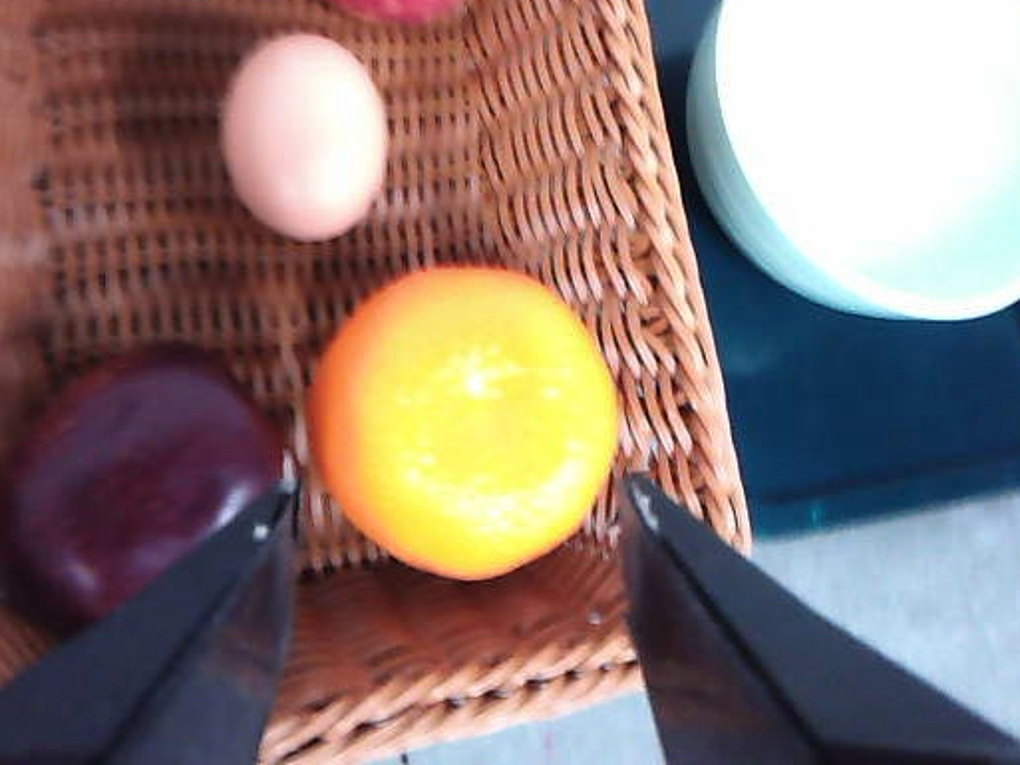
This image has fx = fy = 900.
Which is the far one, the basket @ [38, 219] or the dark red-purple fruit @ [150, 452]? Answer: The basket.
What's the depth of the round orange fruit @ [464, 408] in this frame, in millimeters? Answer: 208 mm.
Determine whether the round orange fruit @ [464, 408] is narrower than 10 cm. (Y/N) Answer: Y.
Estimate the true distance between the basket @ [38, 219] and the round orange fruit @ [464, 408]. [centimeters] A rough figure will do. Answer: 13 cm.
